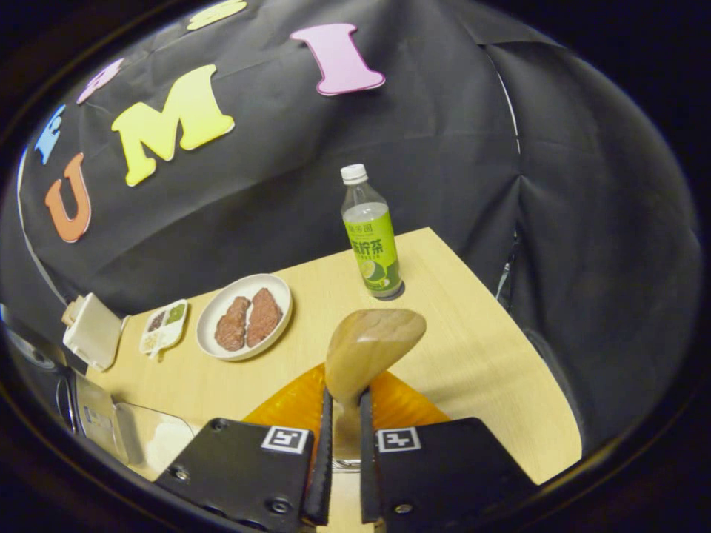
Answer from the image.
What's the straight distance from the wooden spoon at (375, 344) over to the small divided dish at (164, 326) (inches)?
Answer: 22 in
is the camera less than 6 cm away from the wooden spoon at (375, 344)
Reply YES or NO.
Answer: NO
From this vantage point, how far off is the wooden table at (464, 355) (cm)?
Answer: 25 cm
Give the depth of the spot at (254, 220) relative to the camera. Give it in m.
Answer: 0.56 m
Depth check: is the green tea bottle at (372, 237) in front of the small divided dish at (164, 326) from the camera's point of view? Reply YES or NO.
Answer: YES
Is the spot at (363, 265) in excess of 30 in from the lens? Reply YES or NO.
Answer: NO
